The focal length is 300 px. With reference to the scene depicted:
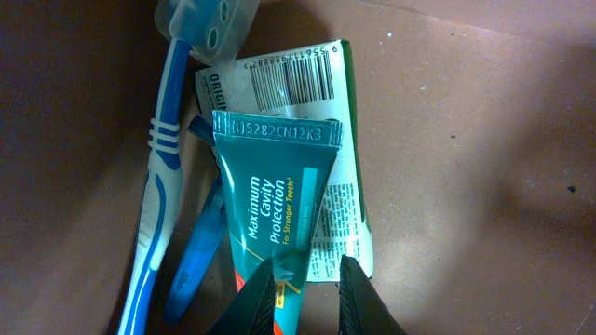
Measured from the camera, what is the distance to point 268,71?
3.83 inches

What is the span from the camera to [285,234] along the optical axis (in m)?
0.094

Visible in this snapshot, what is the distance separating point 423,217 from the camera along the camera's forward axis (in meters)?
0.128

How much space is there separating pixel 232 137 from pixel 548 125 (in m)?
0.117

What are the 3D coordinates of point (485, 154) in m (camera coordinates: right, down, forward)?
(0.076, -0.005, 0.119)

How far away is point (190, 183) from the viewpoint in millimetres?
141

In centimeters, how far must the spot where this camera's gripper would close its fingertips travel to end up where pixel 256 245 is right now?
1.6

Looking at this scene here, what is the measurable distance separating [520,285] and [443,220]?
0.140ft

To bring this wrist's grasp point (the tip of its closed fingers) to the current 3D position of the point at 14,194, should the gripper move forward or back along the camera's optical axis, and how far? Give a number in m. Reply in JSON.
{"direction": "back", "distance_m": 0.026}

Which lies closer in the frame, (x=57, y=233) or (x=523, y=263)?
(x=57, y=233)

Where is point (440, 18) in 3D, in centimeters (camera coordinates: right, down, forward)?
(5.4, -5.6, 11.2)

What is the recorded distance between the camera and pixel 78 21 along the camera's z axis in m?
0.072

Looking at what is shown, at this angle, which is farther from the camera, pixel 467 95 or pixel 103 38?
pixel 467 95

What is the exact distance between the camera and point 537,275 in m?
0.125

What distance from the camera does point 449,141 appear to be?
121 mm

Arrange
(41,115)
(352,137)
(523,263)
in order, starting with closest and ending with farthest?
(41,115), (352,137), (523,263)

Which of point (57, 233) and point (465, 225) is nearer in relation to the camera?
point (57, 233)

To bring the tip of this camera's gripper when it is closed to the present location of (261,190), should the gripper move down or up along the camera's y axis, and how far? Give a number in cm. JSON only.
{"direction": "up", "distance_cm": 2.8}

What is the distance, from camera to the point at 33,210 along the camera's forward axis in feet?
0.244

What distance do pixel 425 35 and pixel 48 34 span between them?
11.6cm

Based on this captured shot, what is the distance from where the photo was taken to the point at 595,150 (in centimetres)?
11.2

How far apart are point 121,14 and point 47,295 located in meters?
0.083

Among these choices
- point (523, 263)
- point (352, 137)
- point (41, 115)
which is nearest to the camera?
point (41, 115)

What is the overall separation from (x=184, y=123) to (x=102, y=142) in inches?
0.97

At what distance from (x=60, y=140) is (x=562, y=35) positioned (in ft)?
0.532

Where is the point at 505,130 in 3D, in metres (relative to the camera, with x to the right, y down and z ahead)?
(0.081, -0.014, 0.116)

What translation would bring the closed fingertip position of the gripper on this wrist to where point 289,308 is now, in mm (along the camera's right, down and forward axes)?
(-2, 13, 6)
